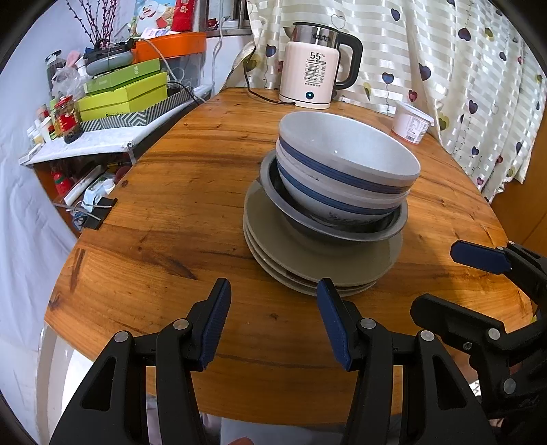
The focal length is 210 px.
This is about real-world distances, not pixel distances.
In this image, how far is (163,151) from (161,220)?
15.5 centimetres

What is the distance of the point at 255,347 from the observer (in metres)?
0.134

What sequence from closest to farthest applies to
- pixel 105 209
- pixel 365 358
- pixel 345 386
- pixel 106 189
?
pixel 365 358
pixel 345 386
pixel 105 209
pixel 106 189

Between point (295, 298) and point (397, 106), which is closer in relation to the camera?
point (295, 298)

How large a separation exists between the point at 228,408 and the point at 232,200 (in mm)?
197

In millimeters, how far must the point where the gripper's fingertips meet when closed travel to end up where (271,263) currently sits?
24

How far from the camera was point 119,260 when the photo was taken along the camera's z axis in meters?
0.164

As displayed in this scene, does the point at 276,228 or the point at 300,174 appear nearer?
the point at 300,174

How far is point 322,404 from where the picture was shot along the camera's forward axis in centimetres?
10.8

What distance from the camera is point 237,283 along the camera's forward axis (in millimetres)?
166

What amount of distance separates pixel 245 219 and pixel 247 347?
10.2 cm

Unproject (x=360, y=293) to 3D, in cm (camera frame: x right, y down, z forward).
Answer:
(7.7, 5.6, 16.7)

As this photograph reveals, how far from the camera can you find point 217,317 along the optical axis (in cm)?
8.9

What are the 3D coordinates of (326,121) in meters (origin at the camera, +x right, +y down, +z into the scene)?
(0.050, -0.099, 0.170)

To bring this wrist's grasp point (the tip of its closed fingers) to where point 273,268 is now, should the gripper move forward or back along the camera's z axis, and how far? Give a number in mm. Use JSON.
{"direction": "forward", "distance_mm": 21}

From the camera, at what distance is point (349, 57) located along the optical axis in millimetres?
441

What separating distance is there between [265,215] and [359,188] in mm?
84

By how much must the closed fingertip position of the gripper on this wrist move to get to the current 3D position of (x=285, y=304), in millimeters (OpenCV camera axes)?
(11, 24, 27)

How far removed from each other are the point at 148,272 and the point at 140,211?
0.082 metres

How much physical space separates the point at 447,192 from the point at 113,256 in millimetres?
528

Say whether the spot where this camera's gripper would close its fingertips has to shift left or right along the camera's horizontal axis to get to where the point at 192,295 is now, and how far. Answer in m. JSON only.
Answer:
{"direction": "left", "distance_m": 0.063}

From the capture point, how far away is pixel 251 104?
1.458 ft

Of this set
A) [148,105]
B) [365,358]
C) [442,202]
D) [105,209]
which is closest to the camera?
[365,358]

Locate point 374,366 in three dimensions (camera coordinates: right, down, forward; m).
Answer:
(0.034, 0.045, 0.053)

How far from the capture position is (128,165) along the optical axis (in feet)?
1.923

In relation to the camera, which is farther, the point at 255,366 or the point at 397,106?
the point at 397,106

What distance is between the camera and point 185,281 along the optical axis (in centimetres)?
16.1
